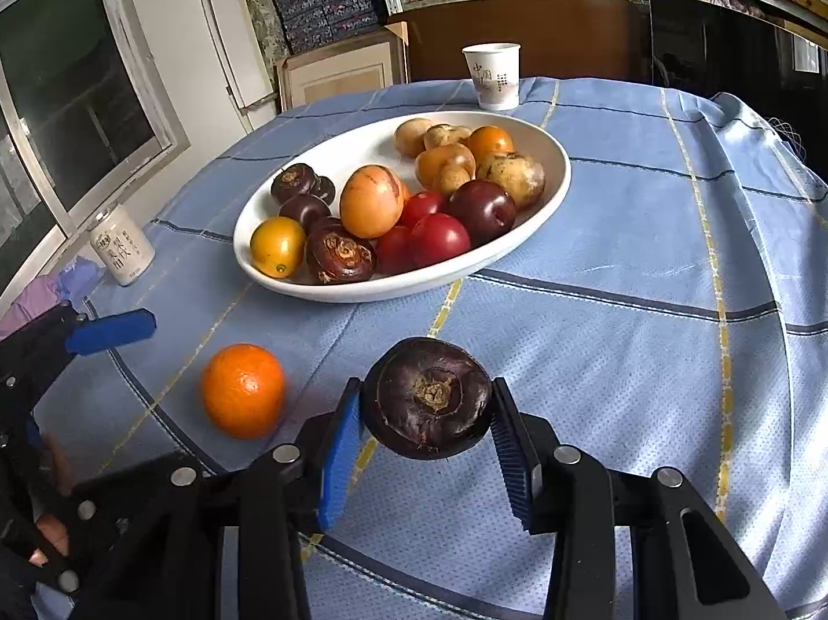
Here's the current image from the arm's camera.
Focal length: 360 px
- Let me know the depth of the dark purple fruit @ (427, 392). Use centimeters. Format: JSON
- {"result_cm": 10.9}
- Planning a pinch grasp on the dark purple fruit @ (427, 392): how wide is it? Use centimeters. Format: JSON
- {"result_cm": 4.1}
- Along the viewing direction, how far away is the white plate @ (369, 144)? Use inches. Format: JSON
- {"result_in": 13.5}
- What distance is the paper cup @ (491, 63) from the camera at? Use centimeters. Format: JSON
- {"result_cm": 35.7}
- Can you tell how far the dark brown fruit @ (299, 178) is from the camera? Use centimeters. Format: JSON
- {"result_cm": 25.3}
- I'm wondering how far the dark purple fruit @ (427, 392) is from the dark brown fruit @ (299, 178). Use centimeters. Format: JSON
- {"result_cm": 21.4}
